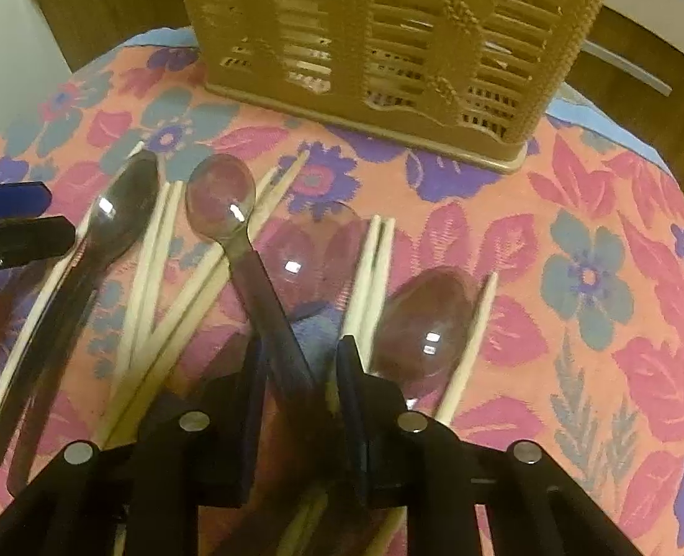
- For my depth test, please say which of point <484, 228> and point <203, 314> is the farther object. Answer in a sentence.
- It's point <484, 228>.
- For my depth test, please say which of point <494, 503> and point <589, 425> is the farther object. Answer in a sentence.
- It's point <589, 425>.
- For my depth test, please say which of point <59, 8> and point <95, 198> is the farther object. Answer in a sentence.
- It's point <59, 8>.
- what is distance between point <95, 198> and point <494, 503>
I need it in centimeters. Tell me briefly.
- About 20.4 centimetres apart.
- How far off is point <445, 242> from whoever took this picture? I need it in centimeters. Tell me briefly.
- 15.9 centimetres from the camera.
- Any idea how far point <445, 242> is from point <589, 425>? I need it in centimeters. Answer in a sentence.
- They're about 10.4 centimetres apart.
